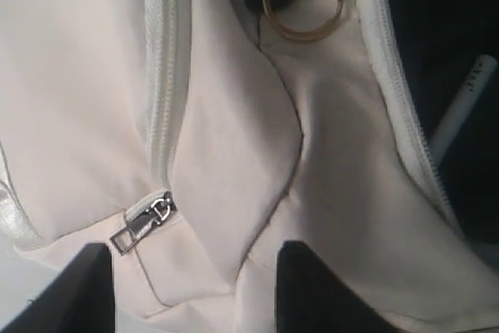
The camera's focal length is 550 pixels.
the bag at (114, 102) ahead of fingertips along the tool axis ... 15.0 centimeters
tool tip to the white marker at (467, 96) ... 29.8 centimeters
the bag at (114, 102) side-to-side offset relative to the gripper ... 3.6 centimeters to the left
